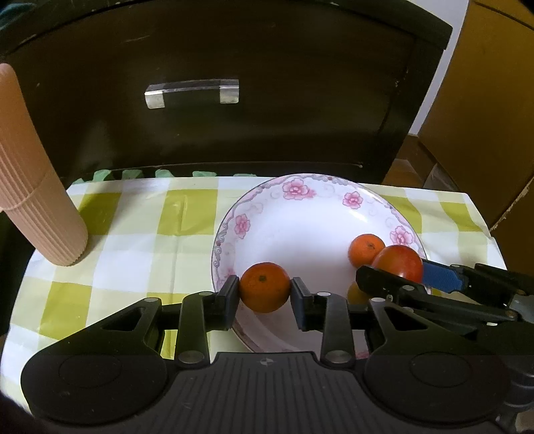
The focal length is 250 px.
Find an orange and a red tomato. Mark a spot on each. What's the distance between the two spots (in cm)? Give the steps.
Orange: at (264, 285), depth ≈ 13.9 cm
Red tomato: at (401, 261), depth ≈ 15.2 cm
Difference across the image ≈ 9.4 cm
Depth difference = 15.2 − 13.9 = 1.3 cm
Total distance = √(difference across the image² + depth difference²) = √(9.4² + 1.3²) = 9.5 cm
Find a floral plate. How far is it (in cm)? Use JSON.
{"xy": [301, 222], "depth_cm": 23.4}
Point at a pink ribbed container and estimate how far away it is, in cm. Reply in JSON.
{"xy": [54, 213], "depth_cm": 14.8}
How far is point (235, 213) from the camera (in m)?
0.205
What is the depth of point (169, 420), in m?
0.038
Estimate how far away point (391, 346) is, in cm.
6.1
